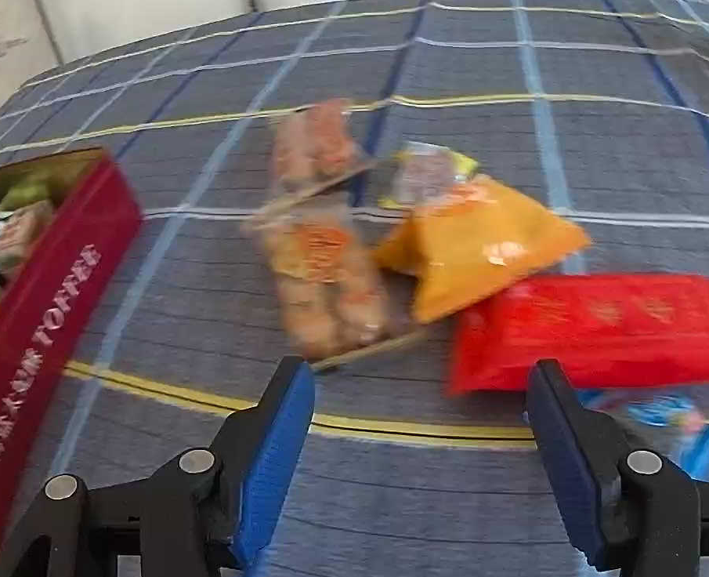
closest between point (81, 476) and point (193, 501):
point (193, 501)
point (594, 349) camera distance (m):
0.141
point (255, 136) z-depth (m):
0.313
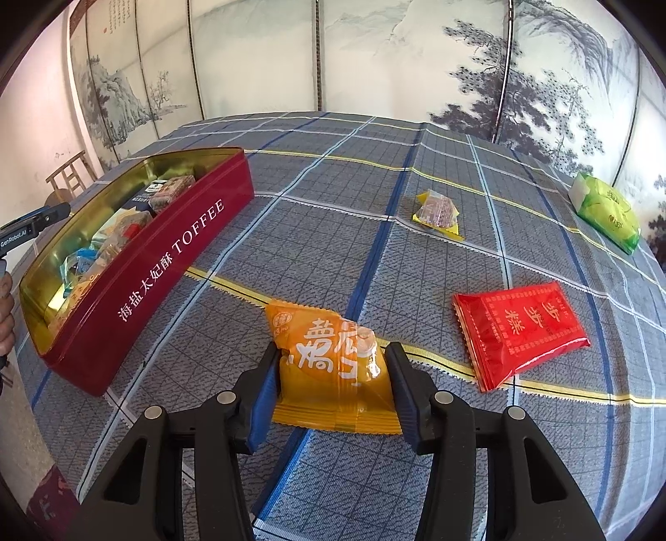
closest between point (343, 383) and point (172, 167):
point (343, 383)
point (428, 108) camera distance (m):
0.523
point (376, 199) z-depth (m):
0.228
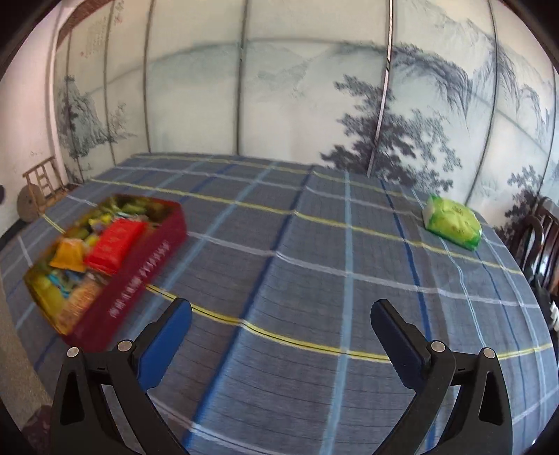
closest between point (264, 76) and point (156, 196):
point (156, 196)
point (293, 194) camera distance (m):
0.434
point (322, 240) z-depth (m):
0.318
